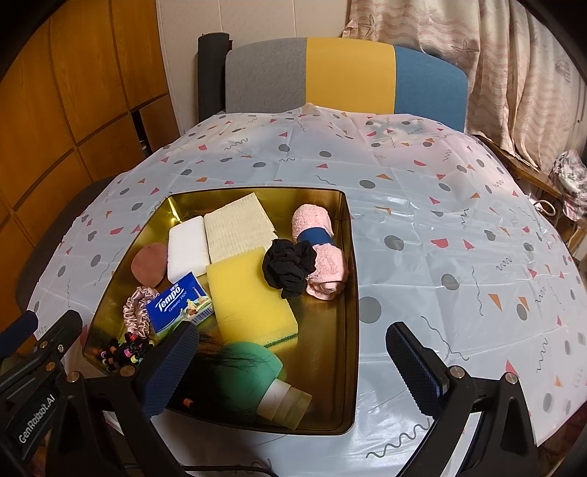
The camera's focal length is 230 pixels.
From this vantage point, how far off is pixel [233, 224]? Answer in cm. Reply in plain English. The z-distance from the camera to pixel [233, 224] is 28.9 cm.
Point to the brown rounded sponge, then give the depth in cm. [148, 263], 24.2 cm
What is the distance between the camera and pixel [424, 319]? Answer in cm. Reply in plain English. The z-distance from the camera to pixel [424, 319] is 22.3 cm.
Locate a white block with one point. [188, 246]
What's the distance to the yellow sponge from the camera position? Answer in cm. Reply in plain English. The distance between the camera and the yellow sponge comes out to 21.1 cm.
